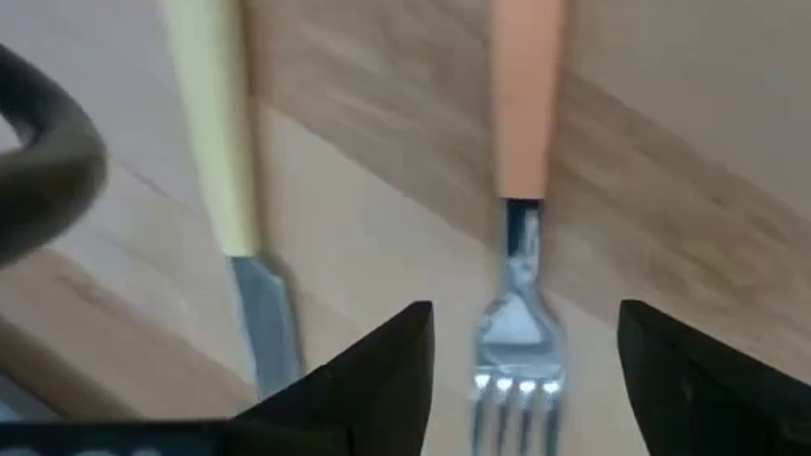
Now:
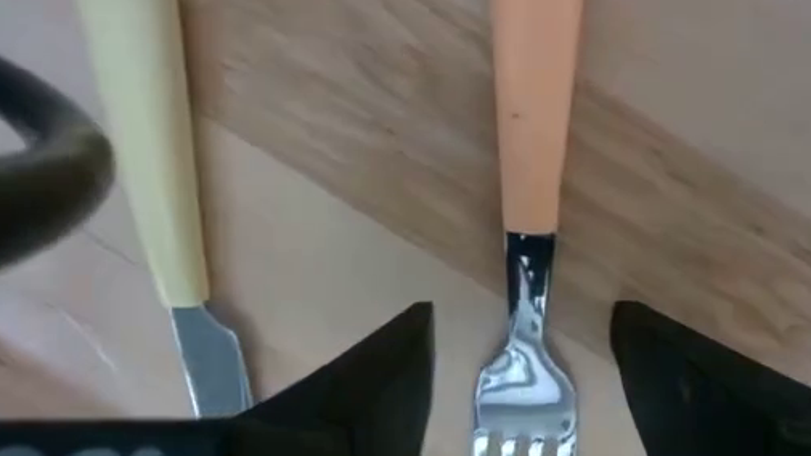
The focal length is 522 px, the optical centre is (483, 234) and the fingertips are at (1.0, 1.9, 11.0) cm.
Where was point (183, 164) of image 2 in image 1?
[241, 136]
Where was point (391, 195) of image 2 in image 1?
[407, 165]
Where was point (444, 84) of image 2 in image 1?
[453, 72]
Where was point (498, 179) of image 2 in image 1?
[494, 152]
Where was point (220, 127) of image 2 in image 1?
[269, 106]
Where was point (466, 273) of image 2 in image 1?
[469, 234]
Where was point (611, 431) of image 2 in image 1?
[595, 374]
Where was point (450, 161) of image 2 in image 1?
[458, 137]
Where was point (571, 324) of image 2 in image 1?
[559, 280]
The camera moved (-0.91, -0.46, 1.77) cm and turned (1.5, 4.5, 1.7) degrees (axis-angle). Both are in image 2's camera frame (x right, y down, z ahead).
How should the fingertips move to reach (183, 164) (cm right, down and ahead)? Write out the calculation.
Match in image 1: (241, 136)
Lens distortion: small
Without the rotation = (241, 136) rotated by (-1.5, -4.5, -1.7) degrees = (188, 154)
Shift in y = 154 − 164 = -10 px
Pixels from centre = 154 − 234 = -80 px
Depth = (focal length × move down − pixels from centre × move ahead) / shift = (522 × (-0.46) − (-80) × 1.77) / (-10) = (-240.12 − (-141.6)) / (-10) = -98.52 / (-10) = 9.9 cm
Right of the camera = (x − centre x) × depth / focal length = (183 − 483) × 9.9 / 522 = -5.7 cm
Down from the camera = (y − centre y) × depth / focal length = (164 − 234) × 9.9 / 522 = -1.3 cm
From the fingertips = (right, down, depth) − fingertips = (-5.7, -1.3, 9.9) − (1.0, 1.9, 11.0) = (-6.7, -3.2, -1.1) cm
Between the fingers? no
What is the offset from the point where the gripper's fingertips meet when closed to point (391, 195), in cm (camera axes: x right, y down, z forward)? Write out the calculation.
Match in image 1: (407, 165)
Lens distortion: small
Without the rotation = (407, 165) rotated by (-1.5, -4.5, -1.7) degrees = (363, 181)
Shift in x = 363 − 391 = -28 px
Pixels from centre = 363 − 483 = -120 px
Depth = (focal length × move right − pixels from centre × move ahead) / shift = (522 × (-0.91) − (-120) × 1.77) / (-28) = (-475.02 − (-212.4)) / (-28) = -262.62 / (-28) = 9.4 cm
Right of the camera = (x − centre x) × depth / focal length = (391 − 483) × 9.4 / 522 = -1.7 cm
Down from the camera = (y − centre y) × depth / focal length = (195 − 234) × 9.4 / 522 = -0.7 cm
From the fingertips = (right, down, depth) − fingertips = (-1.7, -0.7, 9.4) − (1.0, 1.9, 11.0) = (-2.7, -2.6, -1.6) cm
Between the fingers? no
